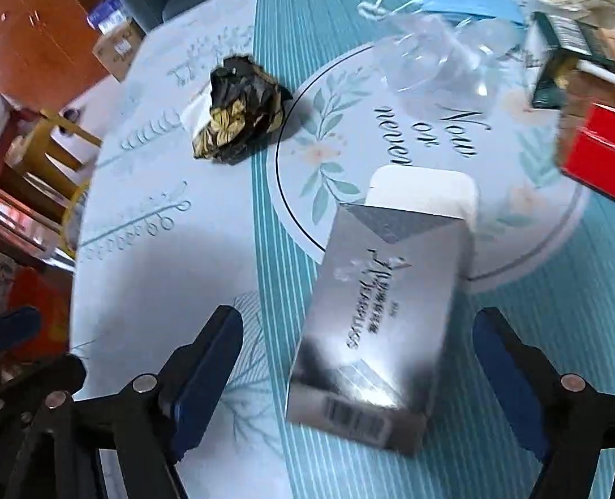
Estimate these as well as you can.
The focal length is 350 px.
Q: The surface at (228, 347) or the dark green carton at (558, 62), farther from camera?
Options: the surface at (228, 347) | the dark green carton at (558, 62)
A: the dark green carton at (558, 62)
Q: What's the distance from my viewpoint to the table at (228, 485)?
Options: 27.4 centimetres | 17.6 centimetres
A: 17.6 centimetres
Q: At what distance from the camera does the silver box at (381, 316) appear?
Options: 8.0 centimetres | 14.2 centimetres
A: 14.2 centimetres
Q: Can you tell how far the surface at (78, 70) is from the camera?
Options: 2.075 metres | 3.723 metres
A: 2.075 metres
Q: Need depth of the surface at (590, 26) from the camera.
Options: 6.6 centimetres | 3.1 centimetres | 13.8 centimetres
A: 13.8 centimetres
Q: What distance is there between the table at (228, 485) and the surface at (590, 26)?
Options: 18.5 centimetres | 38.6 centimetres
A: 38.6 centimetres
